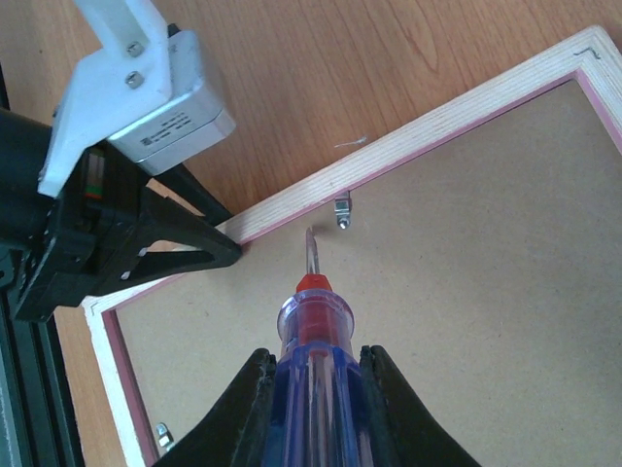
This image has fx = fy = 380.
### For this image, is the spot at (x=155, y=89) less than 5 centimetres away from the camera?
no

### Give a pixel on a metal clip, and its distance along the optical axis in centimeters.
(x=341, y=211), 21.3 centimetres

